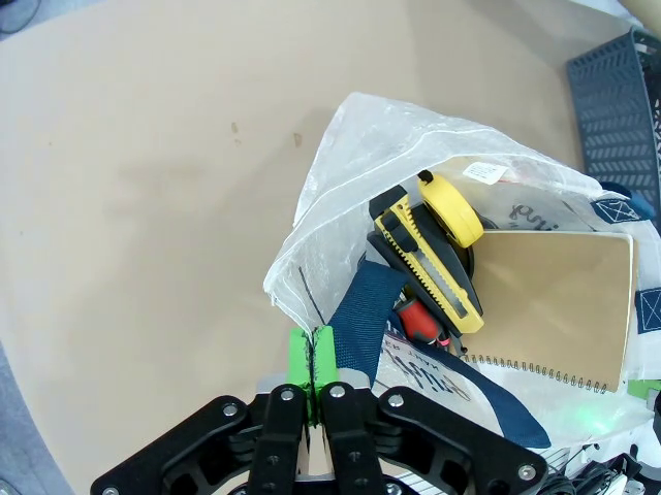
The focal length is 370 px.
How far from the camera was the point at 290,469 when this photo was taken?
0.07m

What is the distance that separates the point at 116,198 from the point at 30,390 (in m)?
0.26

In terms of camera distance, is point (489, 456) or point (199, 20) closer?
point (489, 456)

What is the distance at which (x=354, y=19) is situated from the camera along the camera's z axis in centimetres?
32.3

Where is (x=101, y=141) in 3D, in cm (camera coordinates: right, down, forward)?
(-21.6, -10.5, 29.8)

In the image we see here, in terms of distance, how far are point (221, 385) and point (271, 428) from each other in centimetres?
29.4

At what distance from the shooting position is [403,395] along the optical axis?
0.10m

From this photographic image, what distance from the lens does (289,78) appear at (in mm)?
323

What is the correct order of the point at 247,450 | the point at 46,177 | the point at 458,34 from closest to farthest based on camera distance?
the point at 247,450
the point at 46,177
the point at 458,34

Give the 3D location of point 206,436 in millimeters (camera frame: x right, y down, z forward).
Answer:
(-34, 50, 89)

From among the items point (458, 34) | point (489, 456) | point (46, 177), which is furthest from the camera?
point (458, 34)

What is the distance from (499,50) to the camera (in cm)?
35.5

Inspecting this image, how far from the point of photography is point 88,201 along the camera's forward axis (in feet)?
0.99

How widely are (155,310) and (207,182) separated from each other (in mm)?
133

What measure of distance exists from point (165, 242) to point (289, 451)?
287mm

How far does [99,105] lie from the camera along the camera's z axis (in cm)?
29.1

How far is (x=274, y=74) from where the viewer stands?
1.047 feet

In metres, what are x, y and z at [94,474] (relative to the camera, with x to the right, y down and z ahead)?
(-0.293, 0.276, 0.340)

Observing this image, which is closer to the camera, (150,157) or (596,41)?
(150,157)

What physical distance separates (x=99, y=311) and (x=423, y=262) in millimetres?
305

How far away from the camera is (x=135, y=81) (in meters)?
0.29

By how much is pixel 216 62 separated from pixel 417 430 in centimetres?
33.8

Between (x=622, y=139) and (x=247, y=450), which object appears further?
(x=622, y=139)
